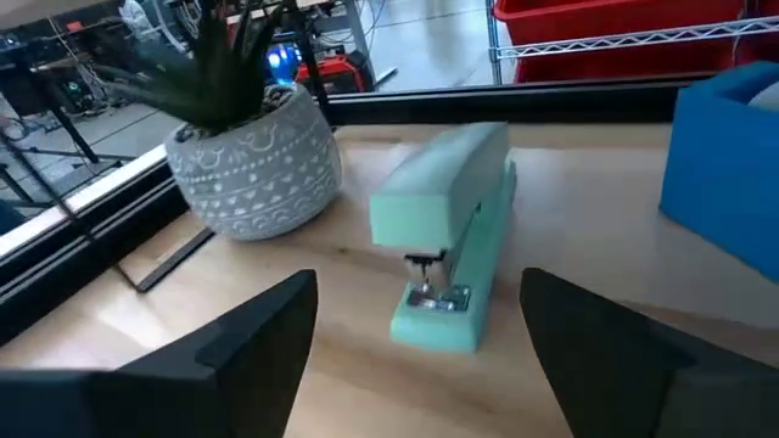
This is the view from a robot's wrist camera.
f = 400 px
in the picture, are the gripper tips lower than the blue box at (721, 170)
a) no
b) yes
b) yes
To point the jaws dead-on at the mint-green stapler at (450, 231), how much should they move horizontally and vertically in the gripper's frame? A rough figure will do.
right 1 cm, up 1 cm
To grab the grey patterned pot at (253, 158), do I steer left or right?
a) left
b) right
a) left
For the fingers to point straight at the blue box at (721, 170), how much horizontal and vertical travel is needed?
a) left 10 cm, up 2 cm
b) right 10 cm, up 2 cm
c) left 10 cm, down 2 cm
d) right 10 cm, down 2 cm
b) right 10 cm, up 2 cm
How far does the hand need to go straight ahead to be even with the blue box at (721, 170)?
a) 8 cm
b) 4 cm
b) 4 cm
